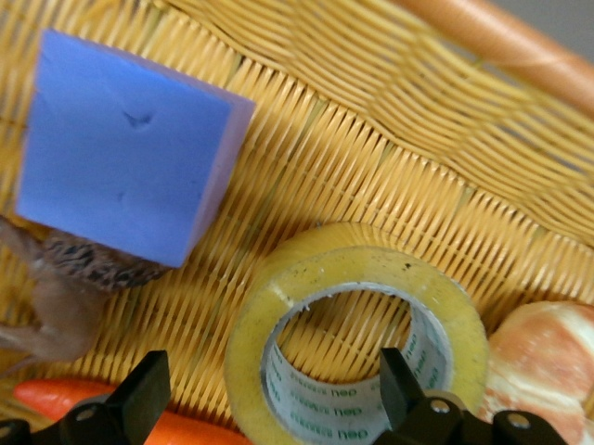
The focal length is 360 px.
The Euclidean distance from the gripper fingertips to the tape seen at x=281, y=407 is 1 inch.
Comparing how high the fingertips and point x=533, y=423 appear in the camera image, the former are higher.
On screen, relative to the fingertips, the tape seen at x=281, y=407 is lower.
